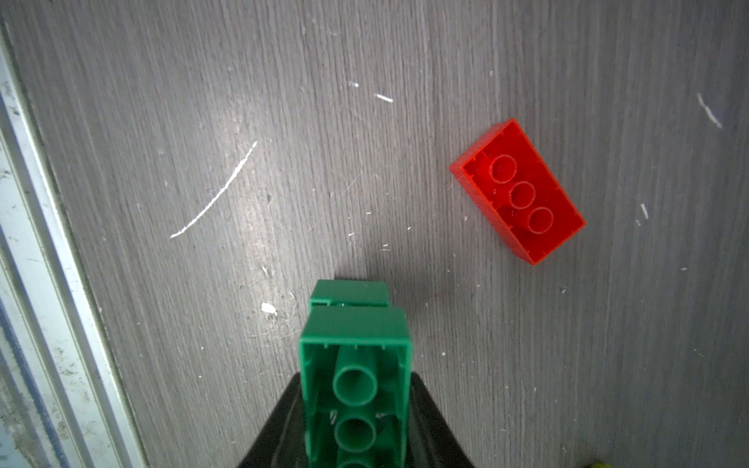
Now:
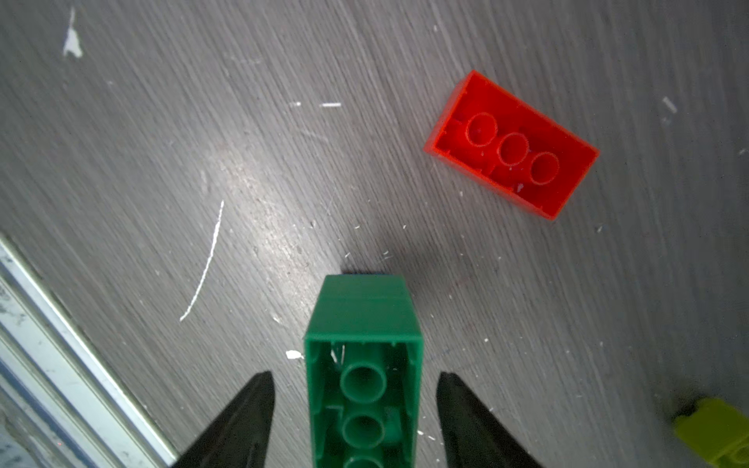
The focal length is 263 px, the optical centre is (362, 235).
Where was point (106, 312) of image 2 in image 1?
[97, 202]
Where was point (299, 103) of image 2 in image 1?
[357, 85]
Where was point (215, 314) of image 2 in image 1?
[208, 243]
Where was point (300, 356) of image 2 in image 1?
[274, 313]
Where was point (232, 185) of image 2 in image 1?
[270, 131]
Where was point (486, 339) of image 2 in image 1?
[443, 353]
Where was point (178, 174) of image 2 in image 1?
[223, 101]
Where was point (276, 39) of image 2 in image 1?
[358, 22]
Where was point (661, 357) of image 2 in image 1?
[577, 416]
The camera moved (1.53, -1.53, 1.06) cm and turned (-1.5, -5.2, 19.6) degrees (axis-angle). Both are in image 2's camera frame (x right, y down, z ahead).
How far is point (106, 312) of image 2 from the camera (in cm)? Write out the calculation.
Same point in image 1: (97, 202)
Lens distortion: small
Without the rotation = (97, 202) rotated by (1.5, 5.2, -19.6) degrees = (144, 278)
Parallax in x = 144 - 106 = 38 px
Pixels from centre = 144 - 362 = -218 px
Depth = (focal length · move right - pixels from centre · move ahead) / parallax = (263 · 1.53 - (-218) · 1.06) / 38 = (402.39 - (-231.08)) / 38 = 633.47 / 38 = 16.7 cm
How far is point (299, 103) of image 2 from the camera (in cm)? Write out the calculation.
Same point in image 1: (357, 85)
Lens distortion: small, but non-square pixels can throw off triangulation
Depth ≈ 13.1 cm
